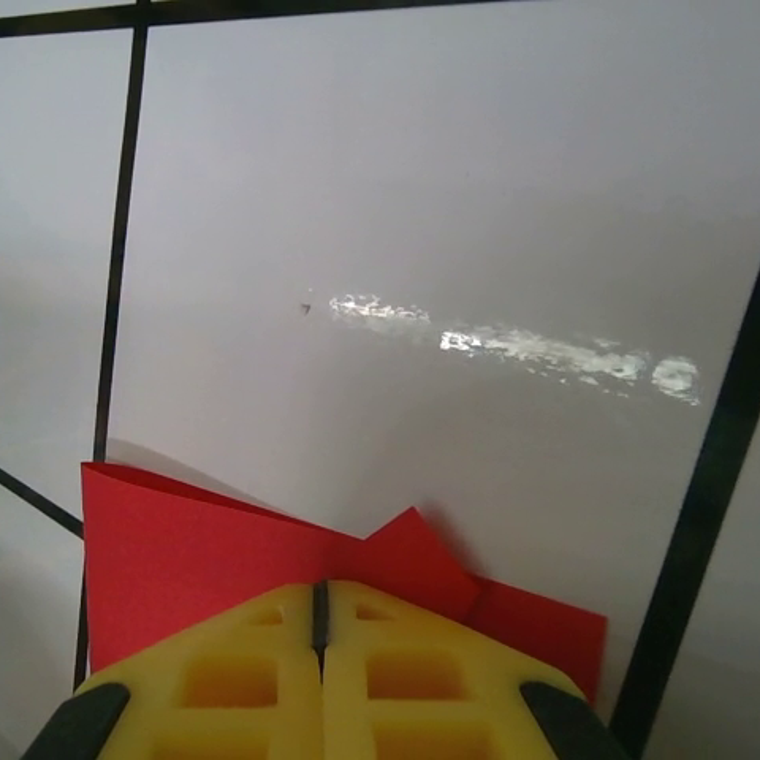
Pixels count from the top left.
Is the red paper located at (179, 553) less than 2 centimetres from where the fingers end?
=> No.
